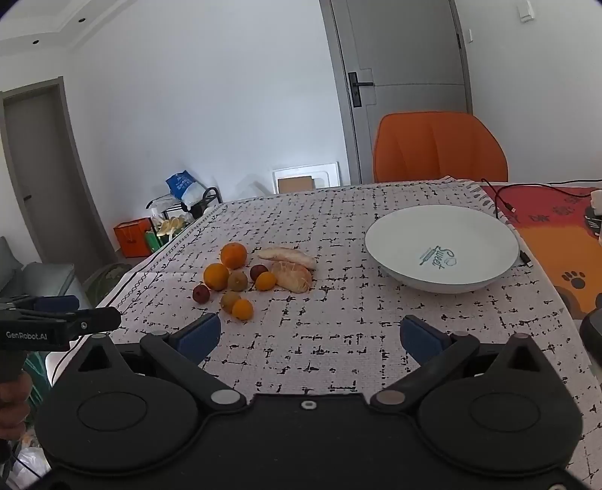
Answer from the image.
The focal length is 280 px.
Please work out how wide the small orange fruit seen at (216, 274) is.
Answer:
4 centimetres
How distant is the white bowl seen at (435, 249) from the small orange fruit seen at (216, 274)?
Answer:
31 centimetres
